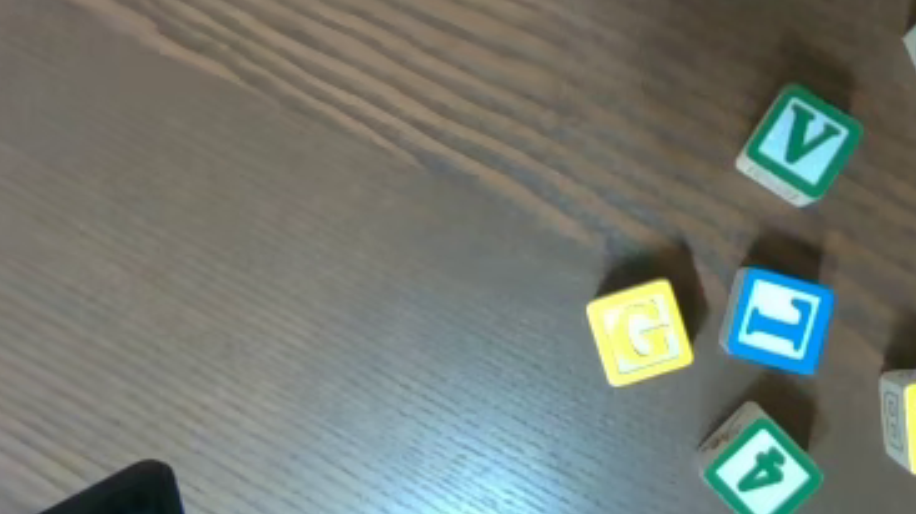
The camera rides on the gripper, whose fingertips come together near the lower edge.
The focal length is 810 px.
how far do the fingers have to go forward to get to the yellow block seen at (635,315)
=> ~6.4 in
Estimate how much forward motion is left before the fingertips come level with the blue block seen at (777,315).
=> ~6.3 in
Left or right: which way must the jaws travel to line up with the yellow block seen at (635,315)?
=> right
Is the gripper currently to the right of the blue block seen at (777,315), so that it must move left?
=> nope
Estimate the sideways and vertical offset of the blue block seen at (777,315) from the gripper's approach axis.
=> 2.8 in to the right, 2.9 in down
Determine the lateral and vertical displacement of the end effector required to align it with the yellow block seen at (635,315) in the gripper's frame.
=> 1.0 in to the right, 3.0 in down
